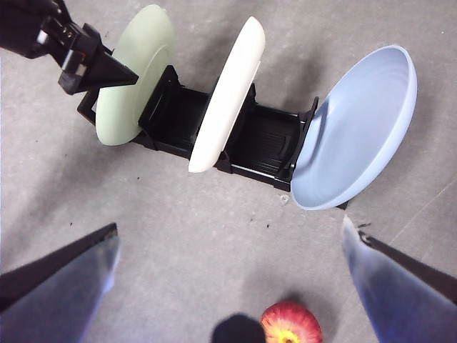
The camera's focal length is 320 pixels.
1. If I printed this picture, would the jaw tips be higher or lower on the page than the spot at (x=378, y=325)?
Higher.
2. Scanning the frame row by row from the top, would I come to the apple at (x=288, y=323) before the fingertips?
No.
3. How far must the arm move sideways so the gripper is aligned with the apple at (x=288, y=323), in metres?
Right 0.012 metres.
